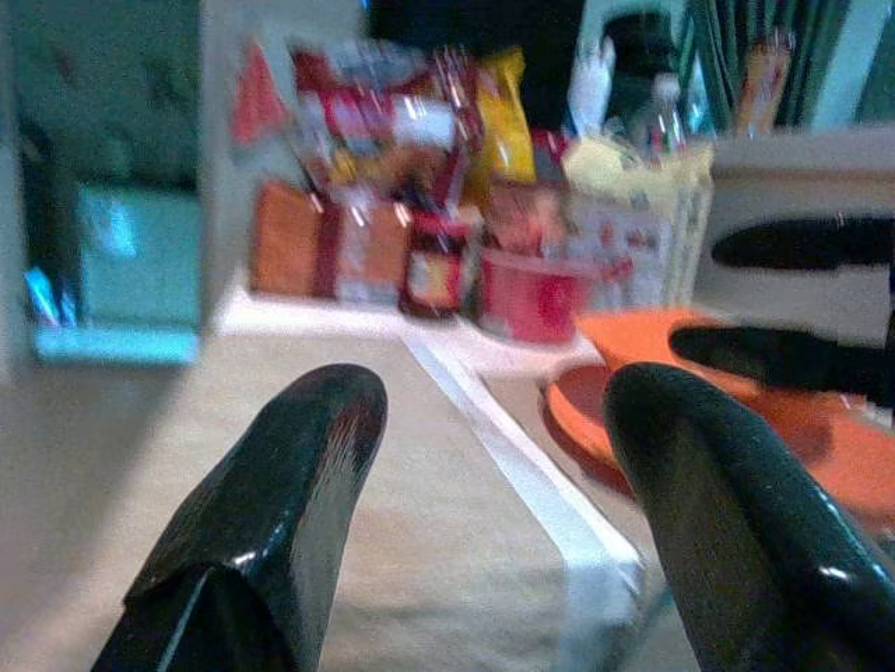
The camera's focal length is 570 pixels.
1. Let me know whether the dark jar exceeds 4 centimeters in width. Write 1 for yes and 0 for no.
1
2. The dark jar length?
10.5 centimeters
